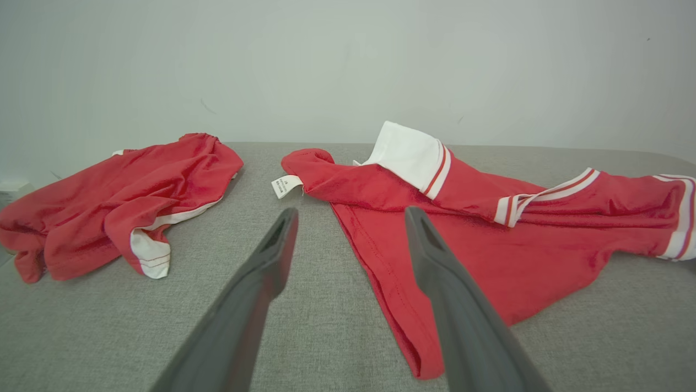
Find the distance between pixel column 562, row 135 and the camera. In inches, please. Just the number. 24.0
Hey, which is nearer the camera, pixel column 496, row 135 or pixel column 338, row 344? pixel column 338, row 344
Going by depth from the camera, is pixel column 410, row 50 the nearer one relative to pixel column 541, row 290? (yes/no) No.
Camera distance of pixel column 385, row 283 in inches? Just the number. 8.3
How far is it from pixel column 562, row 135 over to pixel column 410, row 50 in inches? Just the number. 16.3
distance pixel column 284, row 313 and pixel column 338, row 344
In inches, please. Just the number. 1.7
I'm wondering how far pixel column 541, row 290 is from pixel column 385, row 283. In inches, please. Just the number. 4.8
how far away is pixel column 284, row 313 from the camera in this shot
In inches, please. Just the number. 7.6
